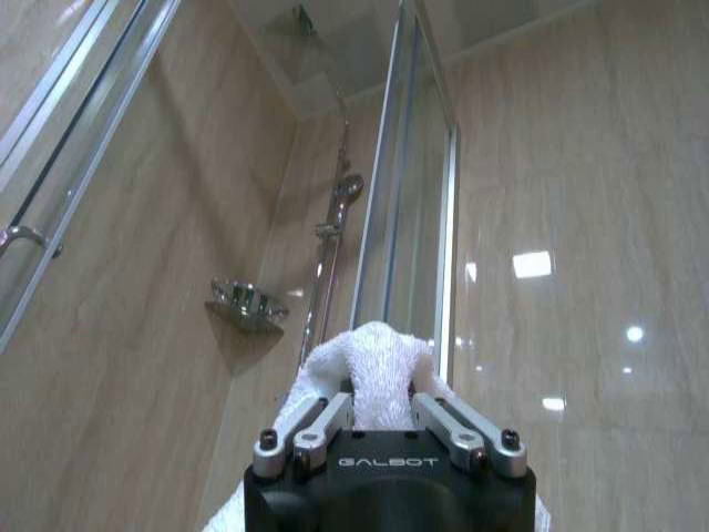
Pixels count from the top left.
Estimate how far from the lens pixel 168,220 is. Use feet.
4.2
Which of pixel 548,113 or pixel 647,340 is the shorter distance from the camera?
pixel 647,340
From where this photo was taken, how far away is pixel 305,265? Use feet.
5.0
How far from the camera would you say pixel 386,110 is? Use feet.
3.0
